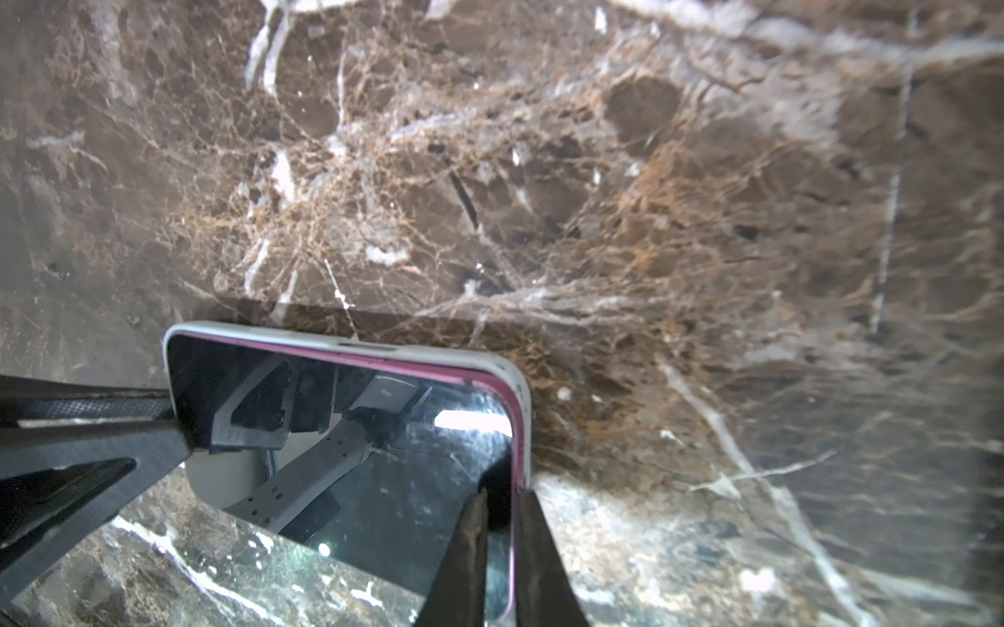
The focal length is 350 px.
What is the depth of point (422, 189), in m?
0.10
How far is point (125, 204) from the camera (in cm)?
14.9
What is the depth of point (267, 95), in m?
0.12
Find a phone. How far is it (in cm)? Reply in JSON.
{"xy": [350, 438], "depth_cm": 11.4}
